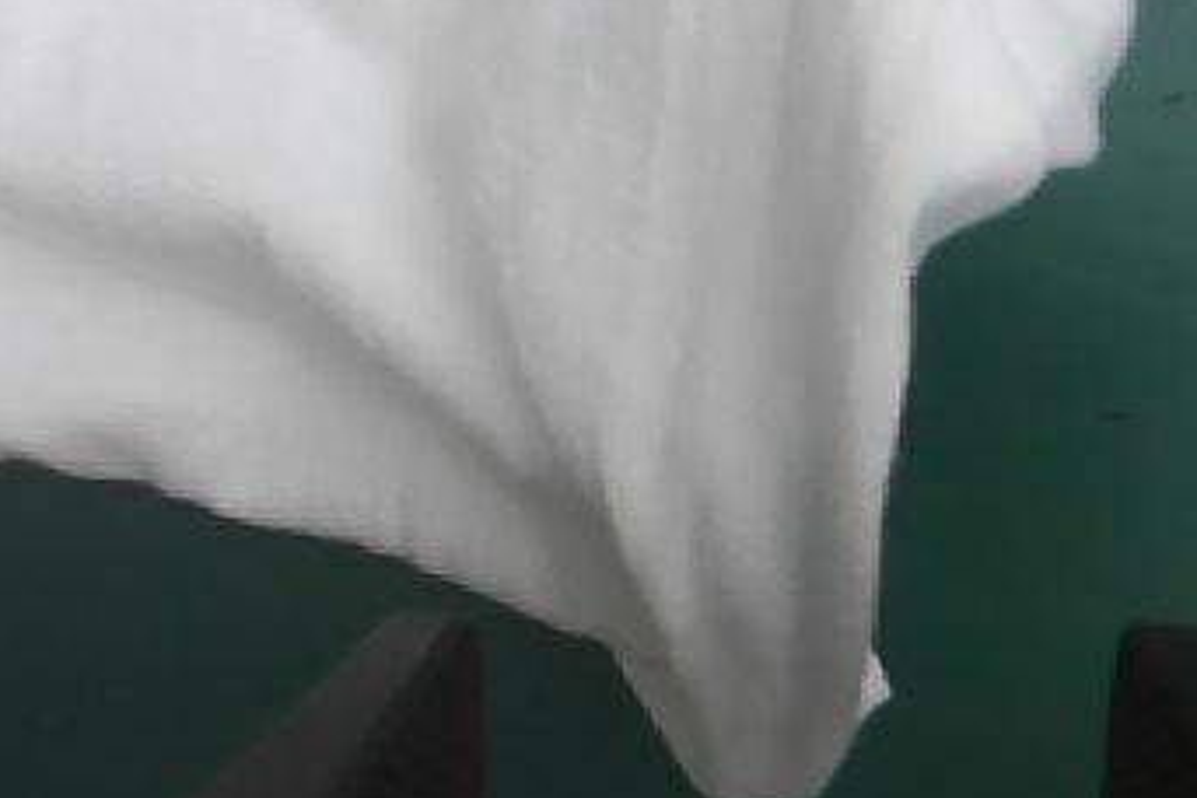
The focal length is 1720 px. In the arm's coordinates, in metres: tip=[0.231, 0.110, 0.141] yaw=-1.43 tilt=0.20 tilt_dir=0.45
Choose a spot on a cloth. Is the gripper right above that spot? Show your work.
Cloth: at (362, 36)
Spot straight below the gripper: (822, 499)
Offset right in the image ~ -0.046 m
Offset up in the image ~ 0.047 m
Image right, in the arm's axes = (cos(yaw), sin(yaw)) = (cos(-1.43), sin(-1.43)) = (0.140, -0.990)
Image up, in the arm's axes = (-sin(yaw), cos(yaw)) = (0.990, 0.140)
Move = offset right * image right + offset up * image up = -0.046 * (0.140, -0.990) + 0.047 * (0.990, 0.140) = (0.040, 0.052) m
Target = tip + move = (0.231, 0.110) + (0.040, 0.052) = (0.271, 0.162) m
Length of the move = sqrt(0.040**2 + 0.052**2) = 0.066 m
Lined up (within 0.02 m)? 0.066 >= 0.02, so no
